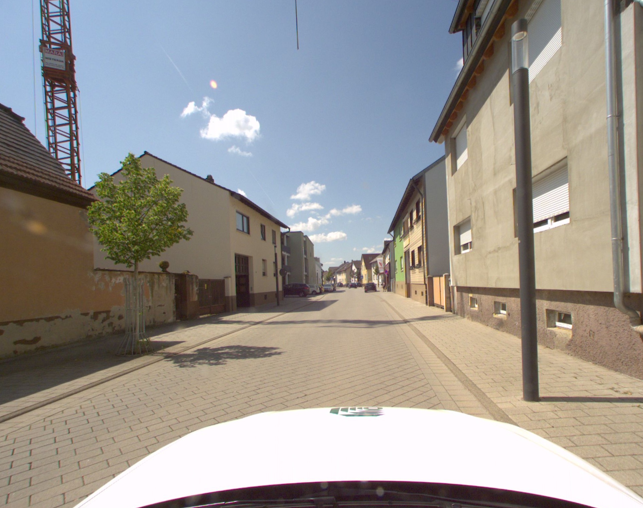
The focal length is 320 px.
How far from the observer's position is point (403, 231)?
27.8 m

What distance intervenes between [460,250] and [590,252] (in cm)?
723

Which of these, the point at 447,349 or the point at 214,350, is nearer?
the point at 447,349

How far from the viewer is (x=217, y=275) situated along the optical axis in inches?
809

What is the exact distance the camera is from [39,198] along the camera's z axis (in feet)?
30.4

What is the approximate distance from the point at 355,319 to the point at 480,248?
548 cm

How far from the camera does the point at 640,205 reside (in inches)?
147

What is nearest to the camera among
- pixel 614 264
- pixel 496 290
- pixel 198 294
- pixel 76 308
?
pixel 614 264

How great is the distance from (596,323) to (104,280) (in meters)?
12.8

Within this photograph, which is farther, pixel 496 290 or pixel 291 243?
pixel 291 243

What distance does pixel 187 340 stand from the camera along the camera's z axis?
956 centimetres

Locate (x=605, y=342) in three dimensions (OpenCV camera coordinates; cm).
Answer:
(424, 129, 435)

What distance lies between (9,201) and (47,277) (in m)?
1.96

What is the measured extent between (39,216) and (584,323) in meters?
12.4

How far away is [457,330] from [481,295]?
1717mm

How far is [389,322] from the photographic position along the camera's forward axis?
11429 mm

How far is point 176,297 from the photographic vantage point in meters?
15.3

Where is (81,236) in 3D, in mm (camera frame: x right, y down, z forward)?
(-7023, -465, 10407)

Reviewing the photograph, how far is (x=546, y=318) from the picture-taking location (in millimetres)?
5968

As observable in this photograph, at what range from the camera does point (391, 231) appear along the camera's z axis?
36514 millimetres

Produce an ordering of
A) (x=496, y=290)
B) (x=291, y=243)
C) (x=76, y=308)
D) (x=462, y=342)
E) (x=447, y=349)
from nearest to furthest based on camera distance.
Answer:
1. (x=447, y=349)
2. (x=462, y=342)
3. (x=496, y=290)
4. (x=76, y=308)
5. (x=291, y=243)

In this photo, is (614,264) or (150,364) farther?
(150,364)

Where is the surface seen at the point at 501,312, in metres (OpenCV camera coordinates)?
(4.97, 1.59, 8.39)
